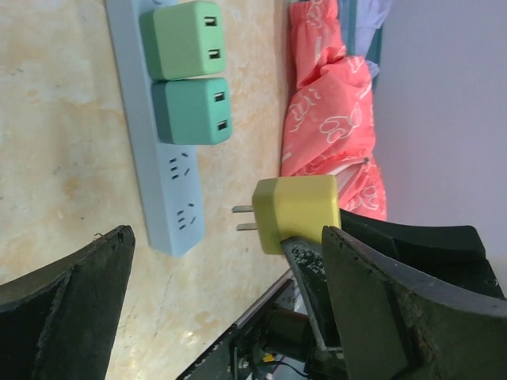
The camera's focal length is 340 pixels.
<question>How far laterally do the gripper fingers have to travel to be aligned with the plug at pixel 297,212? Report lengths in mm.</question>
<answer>Right: 37 millimeters</answer>
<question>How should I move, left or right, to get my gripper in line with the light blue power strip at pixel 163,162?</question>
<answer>Left</answer>
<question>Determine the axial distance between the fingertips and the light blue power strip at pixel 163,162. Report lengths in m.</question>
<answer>0.091 meters</answer>
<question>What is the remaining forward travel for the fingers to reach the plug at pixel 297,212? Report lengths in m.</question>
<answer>0.026 meters</answer>
